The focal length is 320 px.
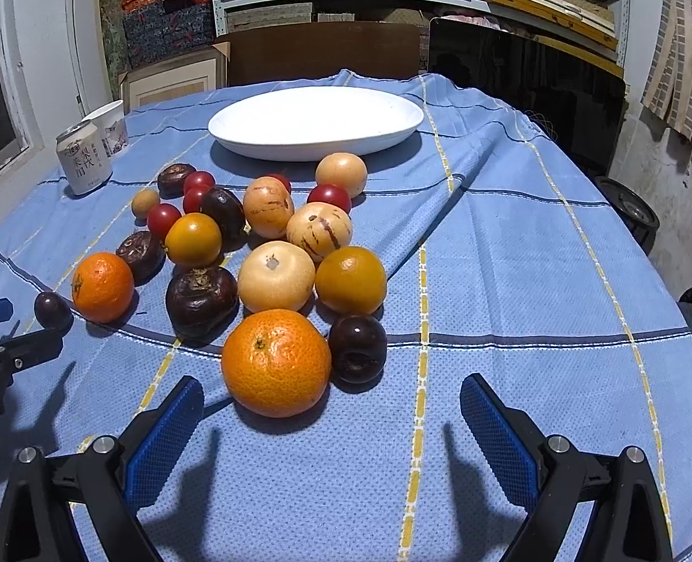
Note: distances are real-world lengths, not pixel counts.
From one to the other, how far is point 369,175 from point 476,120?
273 millimetres

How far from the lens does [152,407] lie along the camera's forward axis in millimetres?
133

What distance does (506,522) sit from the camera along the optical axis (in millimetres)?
95

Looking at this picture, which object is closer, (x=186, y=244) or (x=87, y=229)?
(x=186, y=244)

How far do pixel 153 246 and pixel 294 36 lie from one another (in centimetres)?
134.7

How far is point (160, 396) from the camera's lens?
0.14m

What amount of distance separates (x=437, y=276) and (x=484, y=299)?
3.5 centimetres

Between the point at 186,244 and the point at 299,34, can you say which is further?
the point at 299,34

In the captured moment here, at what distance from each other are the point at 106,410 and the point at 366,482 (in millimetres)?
143

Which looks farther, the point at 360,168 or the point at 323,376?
the point at 360,168

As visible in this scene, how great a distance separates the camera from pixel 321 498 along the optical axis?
0.361ft

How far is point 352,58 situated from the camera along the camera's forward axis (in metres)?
1.11

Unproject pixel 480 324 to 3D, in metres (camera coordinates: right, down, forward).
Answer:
(0.079, 0.025, 0.172)

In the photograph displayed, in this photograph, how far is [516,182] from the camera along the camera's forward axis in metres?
0.29

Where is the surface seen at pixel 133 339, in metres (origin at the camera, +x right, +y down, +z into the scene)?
(-0.131, 0.036, 0.162)

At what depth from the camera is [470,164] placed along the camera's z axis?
274mm

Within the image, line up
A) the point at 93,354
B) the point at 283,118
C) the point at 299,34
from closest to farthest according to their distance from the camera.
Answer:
1. the point at 93,354
2. the point at 283,118
3. the point at 299,34

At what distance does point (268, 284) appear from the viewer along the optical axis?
0.521 ft

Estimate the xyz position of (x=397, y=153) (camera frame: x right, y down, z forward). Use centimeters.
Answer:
(5.7, -14.0, 32.7)

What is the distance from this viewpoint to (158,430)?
0.225ft

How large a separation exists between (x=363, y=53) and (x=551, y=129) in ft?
2.90

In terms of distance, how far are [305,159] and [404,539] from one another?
293 millimetres

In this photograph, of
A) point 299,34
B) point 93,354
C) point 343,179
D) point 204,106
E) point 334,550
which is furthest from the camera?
point 299,34
